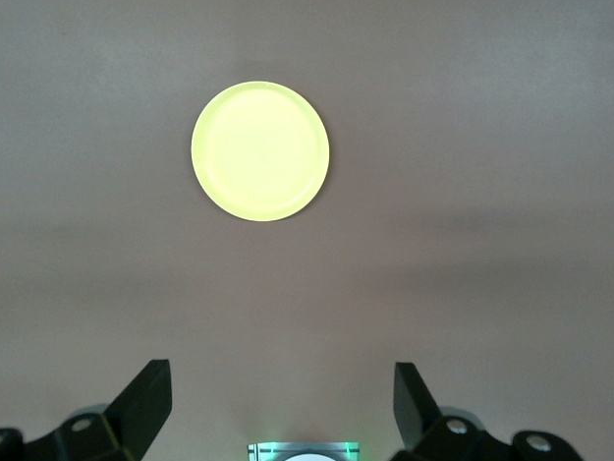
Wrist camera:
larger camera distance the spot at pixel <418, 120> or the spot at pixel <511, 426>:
the spot at pixel <511, 426>
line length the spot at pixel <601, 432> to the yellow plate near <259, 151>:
747 millimeters
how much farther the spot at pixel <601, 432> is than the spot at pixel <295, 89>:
141 millimeters
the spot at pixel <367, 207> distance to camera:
547 millimeters
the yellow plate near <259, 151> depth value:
524 millimeters
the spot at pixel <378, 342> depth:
605 millimeters
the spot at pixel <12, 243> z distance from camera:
566 millimeters
